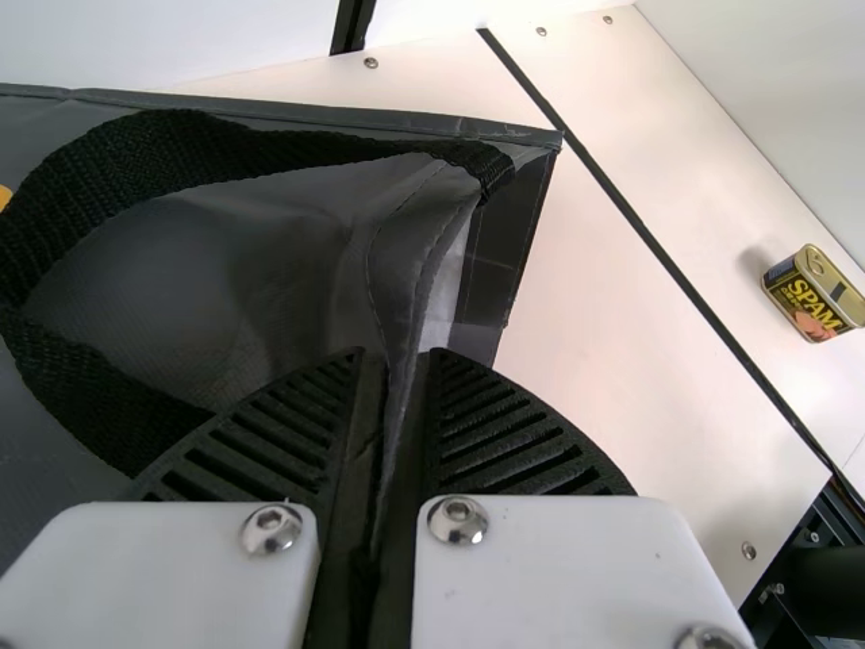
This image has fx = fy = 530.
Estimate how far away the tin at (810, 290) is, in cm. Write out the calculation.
Actual span ≈ 9.3 cm
Edge pixels: (784, 260), (846, 332)
Span in the image = √((846 - 784)² + (332 - 260)²) = 95 px
Distance from the camera = focal length · actual span / span in the image = 530 · 9.3 / 95 = 51.9 cm
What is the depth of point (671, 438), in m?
0.451
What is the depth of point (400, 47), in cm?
54.3
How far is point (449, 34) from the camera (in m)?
0.579
